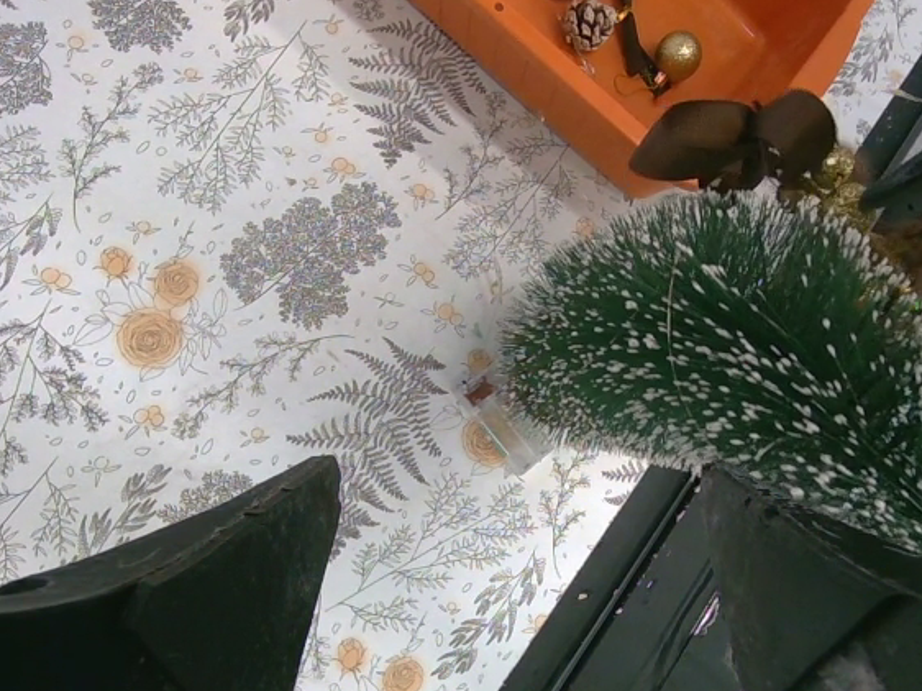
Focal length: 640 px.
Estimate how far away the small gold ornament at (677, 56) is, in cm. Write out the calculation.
Real size ~ 3.6 cm
Edges: (661, 71), (696, 39)
Size in the image = sqrt((696 - 661)**2 + (71 - 39)**2) = 47 px
Distance = focal length * real size / size in the image = 640 * 3.6 / 47 = 49.0 cm
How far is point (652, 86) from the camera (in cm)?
53.2
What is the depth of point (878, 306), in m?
0.148
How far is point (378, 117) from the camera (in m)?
0.480
